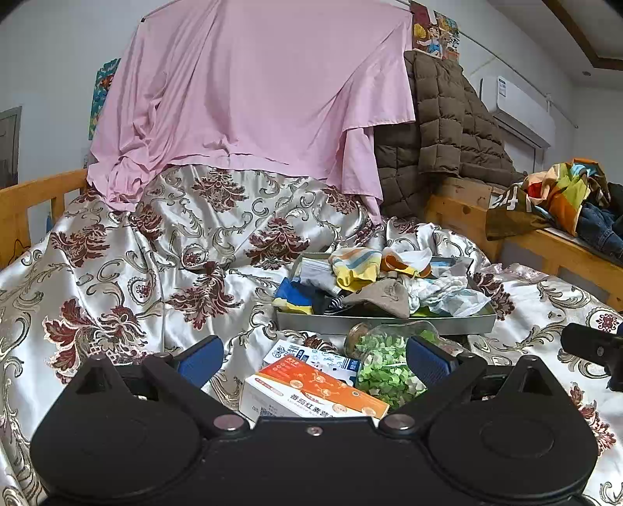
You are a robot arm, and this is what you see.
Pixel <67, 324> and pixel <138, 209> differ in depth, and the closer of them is pixel <67, 324>.
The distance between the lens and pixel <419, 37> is 108.9 cm.
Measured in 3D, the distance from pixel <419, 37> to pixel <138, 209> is 151.9 cm.
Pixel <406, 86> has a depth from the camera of 81.6 cm.
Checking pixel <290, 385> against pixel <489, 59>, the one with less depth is pixel <290, 385>.
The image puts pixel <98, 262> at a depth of 38.7 cm.
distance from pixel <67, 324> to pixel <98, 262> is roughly 20.7 cm
